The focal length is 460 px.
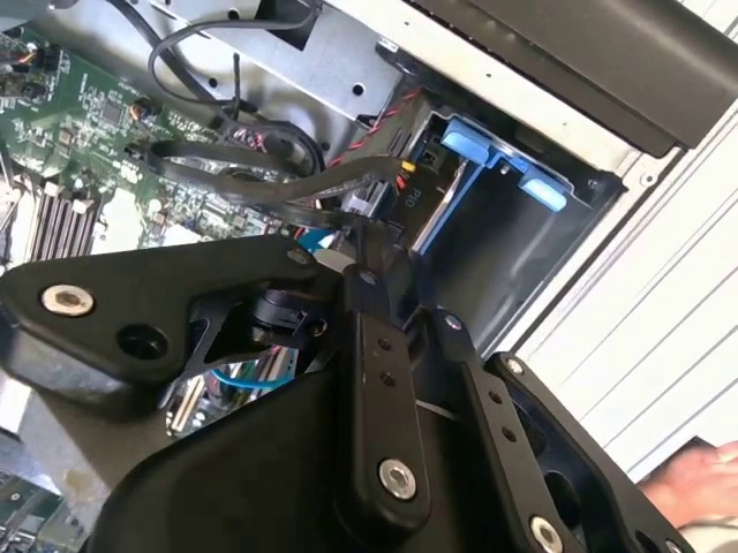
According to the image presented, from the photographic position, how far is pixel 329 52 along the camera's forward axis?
0.20m

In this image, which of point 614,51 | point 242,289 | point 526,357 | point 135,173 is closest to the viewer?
point 242,289

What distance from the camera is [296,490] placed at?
65 millimetres

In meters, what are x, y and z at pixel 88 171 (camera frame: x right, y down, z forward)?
(-0.193, -0.072, 0.313)

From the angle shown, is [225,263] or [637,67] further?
[637,67]

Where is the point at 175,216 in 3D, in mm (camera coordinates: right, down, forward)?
(-135, -41, 322)

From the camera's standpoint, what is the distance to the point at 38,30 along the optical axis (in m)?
0.29

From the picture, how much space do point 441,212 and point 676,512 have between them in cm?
66.9

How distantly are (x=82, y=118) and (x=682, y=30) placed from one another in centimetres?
32.8

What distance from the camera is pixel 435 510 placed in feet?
0.23

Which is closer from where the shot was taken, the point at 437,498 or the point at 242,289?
the point at 437,498

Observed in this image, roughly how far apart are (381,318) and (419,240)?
8.2 centimetres

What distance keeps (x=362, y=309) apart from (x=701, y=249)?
321 millimetres

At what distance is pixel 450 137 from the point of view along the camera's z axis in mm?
152

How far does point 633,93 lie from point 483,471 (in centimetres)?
11.9

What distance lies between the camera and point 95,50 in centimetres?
29.1

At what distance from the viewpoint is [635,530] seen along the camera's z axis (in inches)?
3.08

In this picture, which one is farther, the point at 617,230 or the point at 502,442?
the point at 617,230

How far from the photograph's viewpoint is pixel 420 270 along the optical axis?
15.0 centimetres

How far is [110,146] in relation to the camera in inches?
12.02

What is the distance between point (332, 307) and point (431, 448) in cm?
4.2

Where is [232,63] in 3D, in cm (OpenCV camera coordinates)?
(-8.5, -13.3, 28.6)

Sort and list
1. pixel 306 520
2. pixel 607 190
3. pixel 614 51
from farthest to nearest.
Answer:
pixel 607 190
pixel 614 51
pixel 306 520
